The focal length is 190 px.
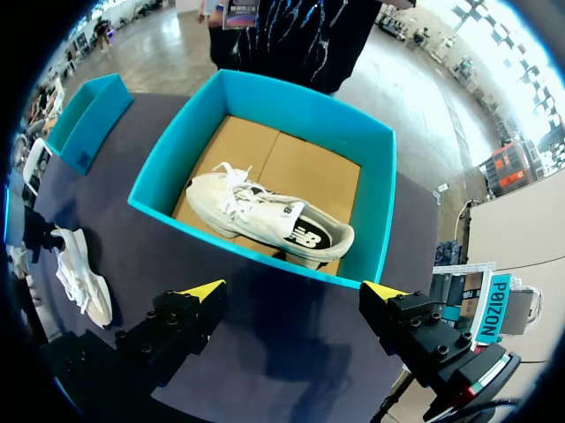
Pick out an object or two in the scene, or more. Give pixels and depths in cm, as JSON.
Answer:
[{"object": "shoebox", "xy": [371, 212], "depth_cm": 31.1}]

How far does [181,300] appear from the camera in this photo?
0.069m

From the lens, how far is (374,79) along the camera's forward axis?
183.6 cm

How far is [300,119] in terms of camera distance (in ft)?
1.151

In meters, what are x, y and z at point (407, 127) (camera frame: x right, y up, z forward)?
(1.312, 1.045, 1.698)

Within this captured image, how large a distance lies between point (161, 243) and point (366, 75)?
2777 mm

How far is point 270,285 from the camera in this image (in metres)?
0.331

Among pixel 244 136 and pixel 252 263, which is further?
pixel 244 136

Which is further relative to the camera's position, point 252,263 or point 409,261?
point 409,261

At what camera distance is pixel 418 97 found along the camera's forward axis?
6.663 feet

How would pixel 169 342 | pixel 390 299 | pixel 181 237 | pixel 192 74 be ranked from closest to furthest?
pixel 169 342 < pixel 390 299 < pixel 181 237 < pixel 192 74

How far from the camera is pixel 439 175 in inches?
64.65

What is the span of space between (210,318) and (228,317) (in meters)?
0.271

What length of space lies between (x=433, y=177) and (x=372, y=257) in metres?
2.019

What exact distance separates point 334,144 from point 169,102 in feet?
1.606

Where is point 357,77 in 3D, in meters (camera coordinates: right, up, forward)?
(0.790, 1.745, 1.756)

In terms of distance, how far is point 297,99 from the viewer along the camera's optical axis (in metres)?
0.304

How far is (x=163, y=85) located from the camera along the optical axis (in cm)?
122.3
